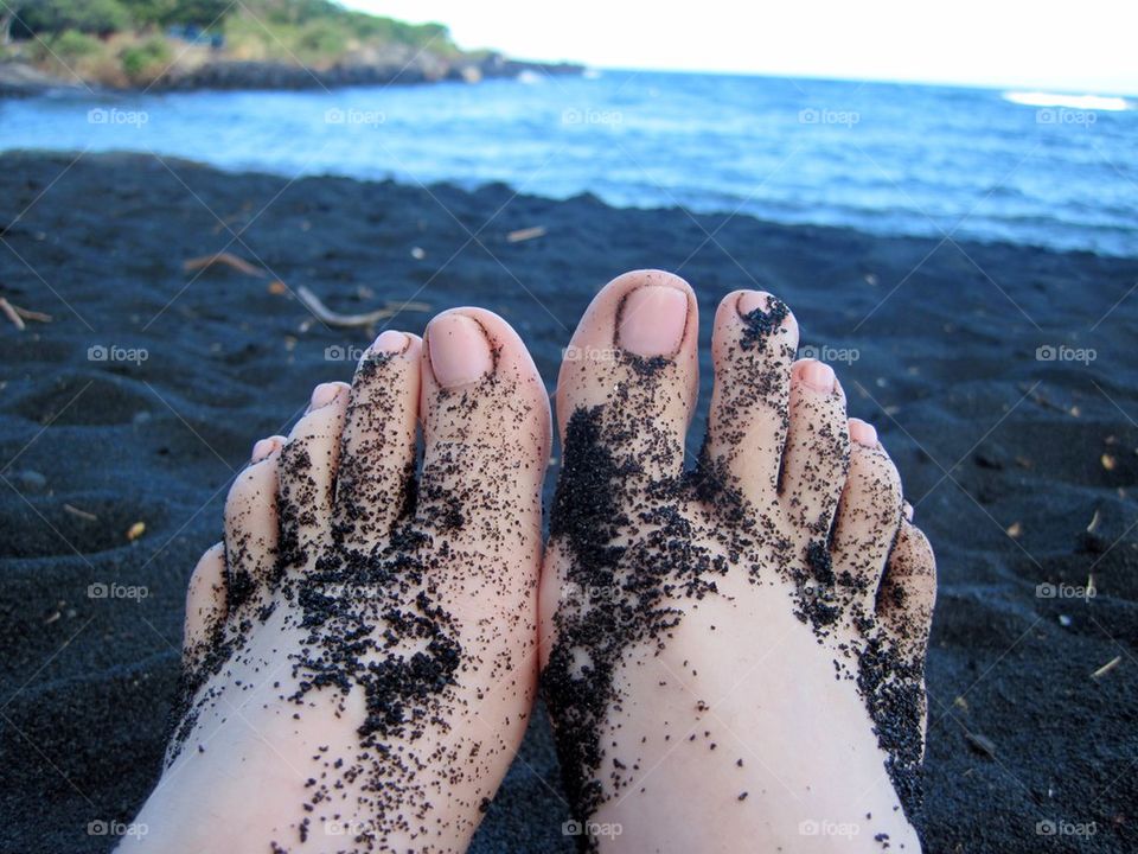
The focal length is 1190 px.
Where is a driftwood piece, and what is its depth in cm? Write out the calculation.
Location: (353, 318)
Endpoints: (296, 298), (429, 310)
Size in the image = √((429 - 296)² + (310 - 298)²) = 134 px
Physical size ≈ 10.0 cm
Distance from the camera = focal length · physical size / size in the image = 1190 · 10.0 / 134 = 88.8 cm
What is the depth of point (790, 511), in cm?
51.2
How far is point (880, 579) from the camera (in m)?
0.509
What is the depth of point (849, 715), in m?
0.443
